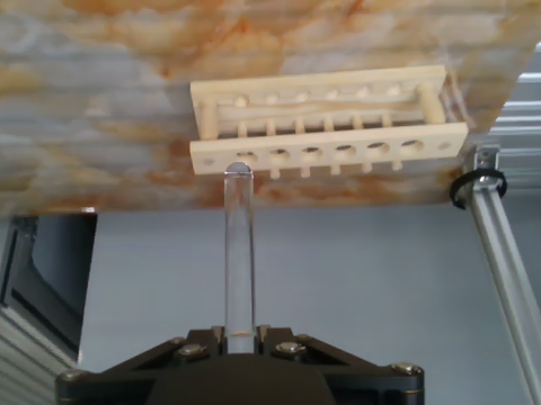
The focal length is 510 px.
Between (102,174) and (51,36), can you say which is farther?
(102,174)

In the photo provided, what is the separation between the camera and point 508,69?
49.2cm

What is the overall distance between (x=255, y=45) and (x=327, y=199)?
272 mm

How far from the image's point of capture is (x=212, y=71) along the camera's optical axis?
463 millimetres

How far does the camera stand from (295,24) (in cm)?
42.7

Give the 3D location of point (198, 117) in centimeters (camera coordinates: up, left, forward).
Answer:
(8.3, 7.0, 49.5)

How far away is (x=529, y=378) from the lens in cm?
49.2

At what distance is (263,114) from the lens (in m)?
0.498

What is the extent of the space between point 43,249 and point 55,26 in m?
0.494

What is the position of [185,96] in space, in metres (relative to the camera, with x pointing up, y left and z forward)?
(0.103, 0.082, 0.487)

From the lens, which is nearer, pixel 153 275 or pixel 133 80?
pixel 133 80

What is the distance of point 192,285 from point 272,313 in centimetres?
12.7

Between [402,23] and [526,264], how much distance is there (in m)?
0.539

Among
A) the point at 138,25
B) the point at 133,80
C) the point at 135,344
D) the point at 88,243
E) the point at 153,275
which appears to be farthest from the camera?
the point at 88,243

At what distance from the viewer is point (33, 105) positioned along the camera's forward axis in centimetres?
48.1

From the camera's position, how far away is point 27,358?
2.892 ft

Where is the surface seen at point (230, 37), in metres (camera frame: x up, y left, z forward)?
(0.141, 0.034, 0.433)

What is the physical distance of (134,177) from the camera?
1.939 ft

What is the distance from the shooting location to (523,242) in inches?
32.91

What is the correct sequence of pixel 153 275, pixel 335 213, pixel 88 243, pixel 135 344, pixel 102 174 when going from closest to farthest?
pixel 102 174
pixel 135 344
pixel 153 275
pixel 335 213
pixel 88 243

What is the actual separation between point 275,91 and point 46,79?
208 millimetres

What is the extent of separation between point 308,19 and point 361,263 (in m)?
0.462

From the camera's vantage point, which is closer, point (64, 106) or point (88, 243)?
point (64, 106)
